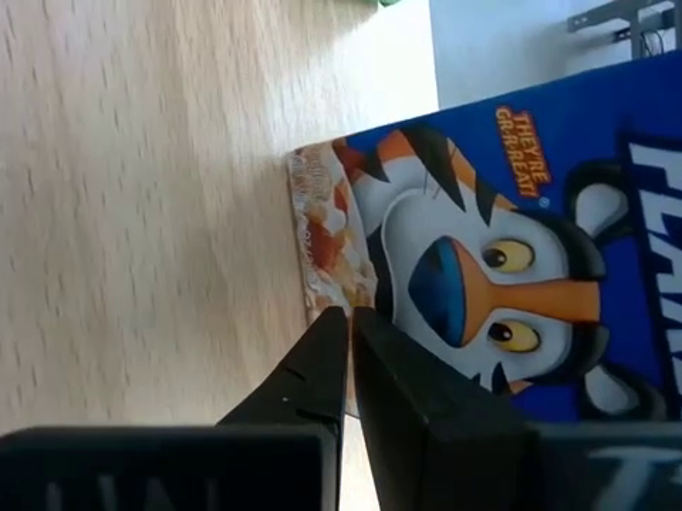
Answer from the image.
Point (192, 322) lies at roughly 10.9 cm from the camera.
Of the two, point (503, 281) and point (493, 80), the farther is point (493, 80).
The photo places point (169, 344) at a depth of 10.6 cm.
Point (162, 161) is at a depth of 10.4 cm.
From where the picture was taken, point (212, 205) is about 11.2 cm away.
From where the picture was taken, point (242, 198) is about 11.7 cm away.
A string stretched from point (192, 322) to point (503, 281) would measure 7.0 cm.
